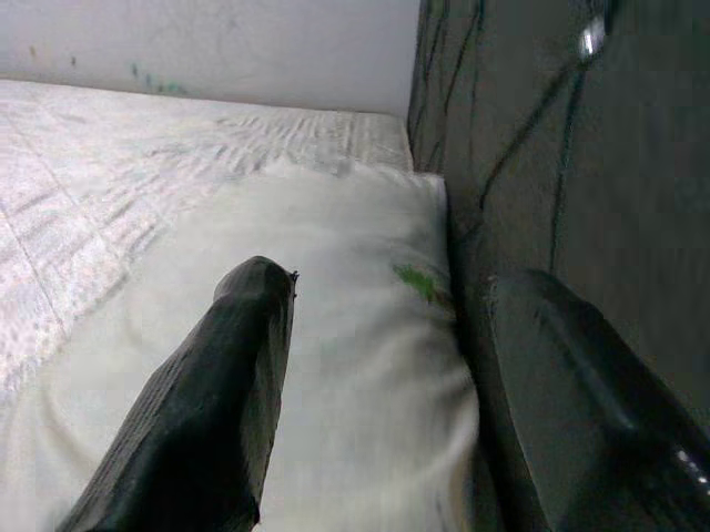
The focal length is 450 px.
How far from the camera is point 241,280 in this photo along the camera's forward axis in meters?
0.087

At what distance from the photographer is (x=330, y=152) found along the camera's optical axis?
1.030 meters

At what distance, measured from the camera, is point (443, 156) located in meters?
0.642

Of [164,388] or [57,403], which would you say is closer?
[164,388]

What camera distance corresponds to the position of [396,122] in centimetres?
123.7

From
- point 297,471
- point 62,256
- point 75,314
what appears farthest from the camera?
point 62,256

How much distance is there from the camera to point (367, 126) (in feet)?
3.908

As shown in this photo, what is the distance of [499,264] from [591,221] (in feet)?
0.446

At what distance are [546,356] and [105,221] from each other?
767 mm

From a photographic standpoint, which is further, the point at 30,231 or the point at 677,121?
the point at 30,231

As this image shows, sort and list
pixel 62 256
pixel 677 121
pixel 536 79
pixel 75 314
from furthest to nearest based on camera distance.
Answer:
pixel 62 256
pixel 75 314
pixel 536 79
pixel 677 121

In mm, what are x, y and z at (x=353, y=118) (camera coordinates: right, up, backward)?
(-7, 392, -1250)

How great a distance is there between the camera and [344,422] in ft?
0.795

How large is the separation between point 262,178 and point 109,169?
52.8 centimetres

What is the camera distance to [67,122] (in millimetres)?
1083

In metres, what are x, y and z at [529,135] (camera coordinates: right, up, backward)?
(0.113, 0.081, -0.296)

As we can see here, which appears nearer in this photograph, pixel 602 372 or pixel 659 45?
pixel 602 372

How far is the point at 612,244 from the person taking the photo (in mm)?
187

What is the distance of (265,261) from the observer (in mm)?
98

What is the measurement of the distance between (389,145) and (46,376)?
3.038 feet

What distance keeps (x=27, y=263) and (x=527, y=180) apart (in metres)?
0.628

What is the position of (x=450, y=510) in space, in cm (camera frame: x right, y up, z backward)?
(4.2, -11.1, -20.2)

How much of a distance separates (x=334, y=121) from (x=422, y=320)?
990 mm
